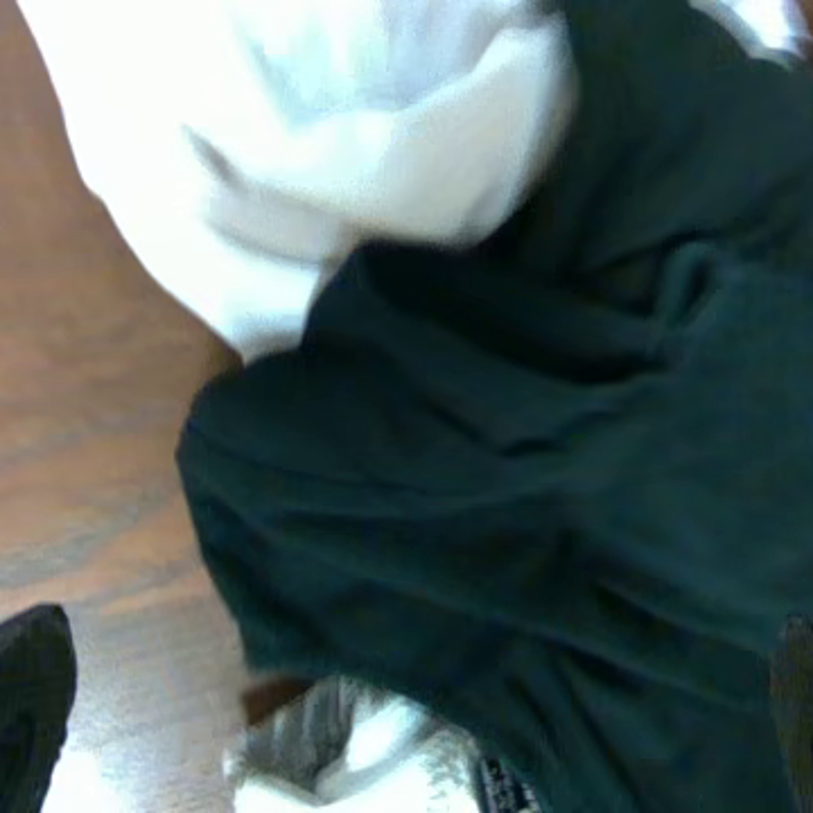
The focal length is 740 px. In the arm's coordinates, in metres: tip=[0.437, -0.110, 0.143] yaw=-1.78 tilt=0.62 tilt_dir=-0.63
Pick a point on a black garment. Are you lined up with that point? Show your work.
Black garment: pixel (685, 418)
Where the gripper would land if lowered straight down: (303, 576)
Gap right in the image ~ 0.107 m
Gap up in the image ~ 0.045 m
Image right, in the arm's axes = (cos(yaw), sin(yaw)) = (cos(-1.78), sin(-1.78)) = (-0.208, -0.978)
Image up, in the arm's axes = (-sin(yaw), cos(yaw)) = (0.978, -0.208)
Move = gap right * image right + gap up * image up = 0.107 * (-0.208, -0.978) + 0.045 * (0.978, -0.208) = (0.022, -0.114) m
New position = tip + move = (0.437, -0.110) + (0.022, -0.114) = (0.459, -0.224) m
Length of the move = sqrt(0.022**2 + (-0.114)**2) = 0.116 m
Lined up (within 0.02 m)? 0.116 >= 0.02, so no
